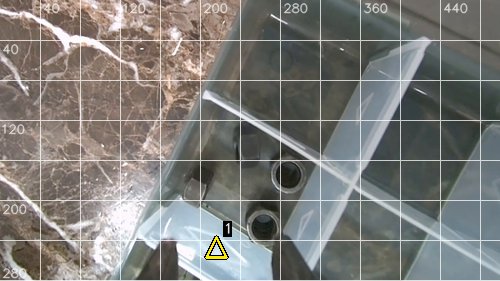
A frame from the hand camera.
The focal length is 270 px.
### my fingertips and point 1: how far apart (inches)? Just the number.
2.0

